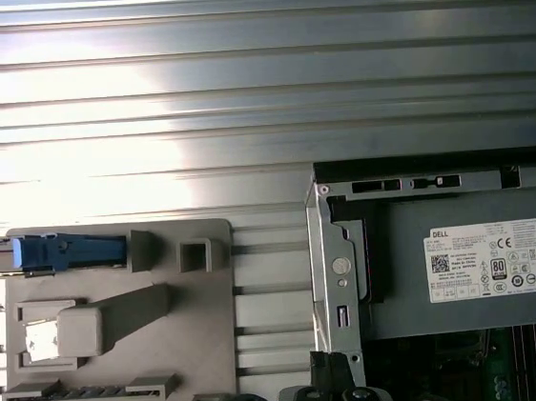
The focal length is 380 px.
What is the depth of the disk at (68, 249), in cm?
26.8
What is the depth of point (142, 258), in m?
0.35
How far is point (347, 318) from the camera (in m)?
0.20
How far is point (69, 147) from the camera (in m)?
0.38
